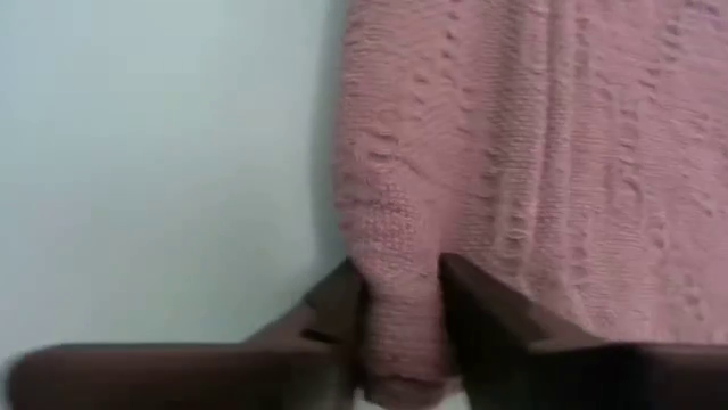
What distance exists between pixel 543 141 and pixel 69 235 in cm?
13.6

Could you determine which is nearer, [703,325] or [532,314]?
[532,314]

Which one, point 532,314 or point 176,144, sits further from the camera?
point 176,144

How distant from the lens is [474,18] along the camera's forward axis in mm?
118

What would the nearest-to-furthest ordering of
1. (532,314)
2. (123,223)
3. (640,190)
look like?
(532,314)
(123,223)
(640,190)

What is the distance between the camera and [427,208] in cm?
10.5

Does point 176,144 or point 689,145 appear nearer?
point 176,144

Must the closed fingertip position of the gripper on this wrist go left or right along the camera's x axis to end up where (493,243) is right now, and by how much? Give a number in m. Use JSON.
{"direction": "right", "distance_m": 0.027}

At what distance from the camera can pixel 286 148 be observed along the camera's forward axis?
0.104 meters

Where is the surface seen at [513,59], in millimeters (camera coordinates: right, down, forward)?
(47, -48, 119)

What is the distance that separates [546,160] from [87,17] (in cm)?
13.7

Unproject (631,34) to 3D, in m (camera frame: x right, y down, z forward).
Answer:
(0.096, -0.063, 0.133)

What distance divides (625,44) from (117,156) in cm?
16.9

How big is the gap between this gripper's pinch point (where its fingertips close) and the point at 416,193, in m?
0.023

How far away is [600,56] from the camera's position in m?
0.128

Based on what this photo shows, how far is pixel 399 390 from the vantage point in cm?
9.0

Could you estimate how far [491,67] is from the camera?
0.120m

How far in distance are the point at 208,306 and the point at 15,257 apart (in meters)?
0.046

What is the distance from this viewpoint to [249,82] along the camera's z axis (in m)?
0.102

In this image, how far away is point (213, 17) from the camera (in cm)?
10.0

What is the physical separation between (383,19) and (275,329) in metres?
0.091

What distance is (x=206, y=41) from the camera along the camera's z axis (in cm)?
10.0

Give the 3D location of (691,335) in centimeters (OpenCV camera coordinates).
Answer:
(11.8, 4.7, 13.3)

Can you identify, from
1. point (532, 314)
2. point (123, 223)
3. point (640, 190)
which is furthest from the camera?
point (640, 190)

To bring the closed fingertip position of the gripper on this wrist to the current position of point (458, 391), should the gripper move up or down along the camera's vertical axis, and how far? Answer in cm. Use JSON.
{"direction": "down", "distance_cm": 2.9}

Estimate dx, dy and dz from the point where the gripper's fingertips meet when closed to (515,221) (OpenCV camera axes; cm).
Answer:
(3.4, -1.4, 0.4)
